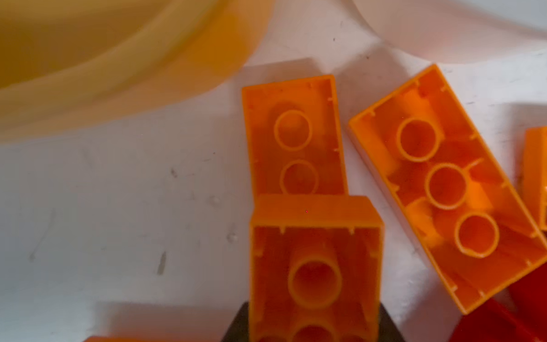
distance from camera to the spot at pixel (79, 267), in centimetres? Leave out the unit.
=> 13.2
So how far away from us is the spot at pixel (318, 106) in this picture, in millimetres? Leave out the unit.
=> 103
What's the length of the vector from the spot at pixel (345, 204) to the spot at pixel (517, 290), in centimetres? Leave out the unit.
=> 6.9
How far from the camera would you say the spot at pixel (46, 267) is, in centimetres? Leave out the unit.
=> 13.4
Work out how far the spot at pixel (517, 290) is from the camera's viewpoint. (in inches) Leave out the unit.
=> 3.8
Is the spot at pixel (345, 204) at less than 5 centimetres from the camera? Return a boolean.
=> False
